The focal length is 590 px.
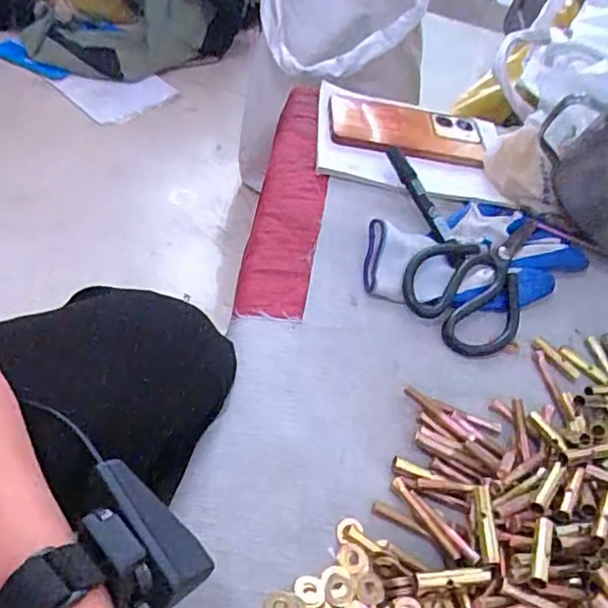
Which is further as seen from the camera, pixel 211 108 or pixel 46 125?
pixel 211 108

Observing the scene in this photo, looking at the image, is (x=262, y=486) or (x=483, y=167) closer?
(x=262, y=486)

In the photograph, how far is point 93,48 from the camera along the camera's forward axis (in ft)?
3.995

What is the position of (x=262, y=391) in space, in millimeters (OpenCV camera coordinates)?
(-28, 58, 394)

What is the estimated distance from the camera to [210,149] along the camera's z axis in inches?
49.76

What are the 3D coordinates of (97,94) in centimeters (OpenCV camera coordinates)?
(-41.1, -41.7, 117.7)

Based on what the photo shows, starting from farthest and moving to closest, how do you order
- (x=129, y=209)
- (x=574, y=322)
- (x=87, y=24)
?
(x=87, y=24), (x=129, y=209), (x=574, y=322)

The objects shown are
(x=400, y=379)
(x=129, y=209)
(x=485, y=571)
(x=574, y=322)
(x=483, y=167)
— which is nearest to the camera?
(x=485, y=571)

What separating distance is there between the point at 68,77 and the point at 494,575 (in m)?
1.190

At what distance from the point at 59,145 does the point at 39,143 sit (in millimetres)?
36

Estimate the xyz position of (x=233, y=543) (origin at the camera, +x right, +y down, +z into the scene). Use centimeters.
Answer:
(-4.0, 13.5, 33.3)

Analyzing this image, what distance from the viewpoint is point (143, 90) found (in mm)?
1246

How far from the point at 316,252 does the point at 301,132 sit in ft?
0.541

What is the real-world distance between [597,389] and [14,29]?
1245mm

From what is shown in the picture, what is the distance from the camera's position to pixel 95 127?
116.7cm

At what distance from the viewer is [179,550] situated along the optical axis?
271 millimetres

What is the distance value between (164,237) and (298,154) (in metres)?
0.567

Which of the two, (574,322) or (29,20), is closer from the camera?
(574,322)

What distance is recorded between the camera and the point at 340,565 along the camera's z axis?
341mm

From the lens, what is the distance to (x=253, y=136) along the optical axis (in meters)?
1.297

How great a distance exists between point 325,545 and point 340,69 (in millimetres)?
762

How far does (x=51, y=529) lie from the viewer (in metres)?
0.259

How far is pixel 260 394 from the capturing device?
1.289 feet
